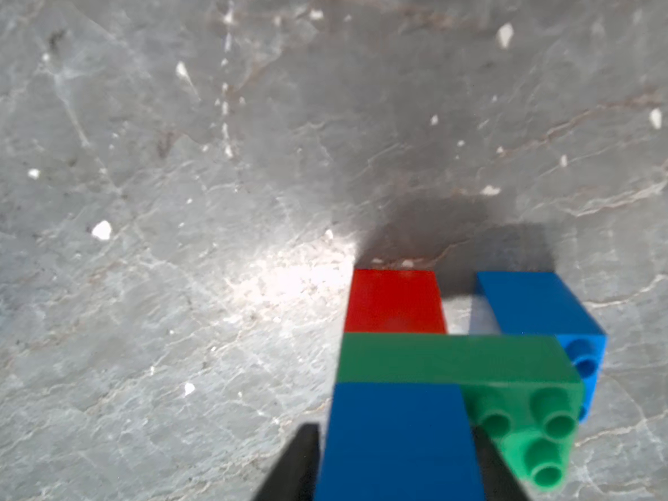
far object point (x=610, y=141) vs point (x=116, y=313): Point (x=116, y=313).
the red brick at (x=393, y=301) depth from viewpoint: 5.0 inches.
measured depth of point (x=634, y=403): 6.1 inches.
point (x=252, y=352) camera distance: 6.7 inches.
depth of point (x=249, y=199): 5.7 inches.
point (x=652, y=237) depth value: 5.0 inches.
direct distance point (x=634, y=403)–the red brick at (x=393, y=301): 5.1 inches.
